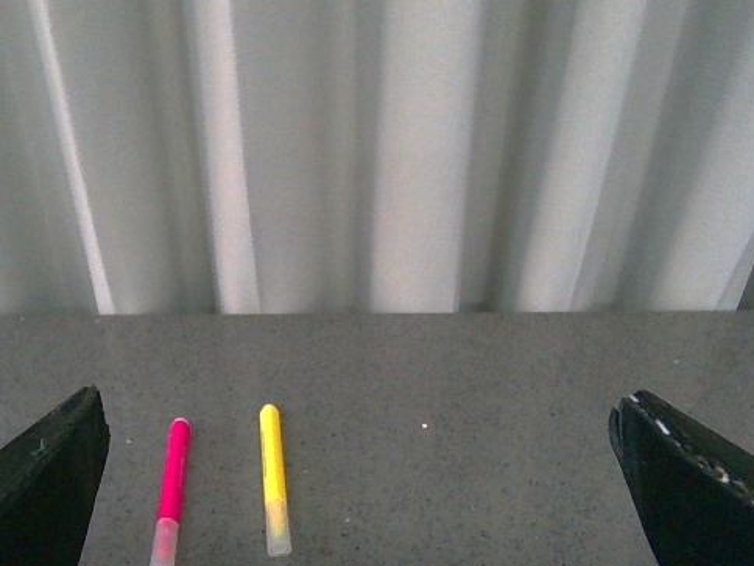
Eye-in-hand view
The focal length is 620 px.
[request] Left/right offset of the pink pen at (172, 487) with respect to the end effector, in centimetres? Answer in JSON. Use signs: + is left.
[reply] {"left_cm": 9.9}
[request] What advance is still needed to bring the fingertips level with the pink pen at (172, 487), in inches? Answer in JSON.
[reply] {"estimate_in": 8.9}
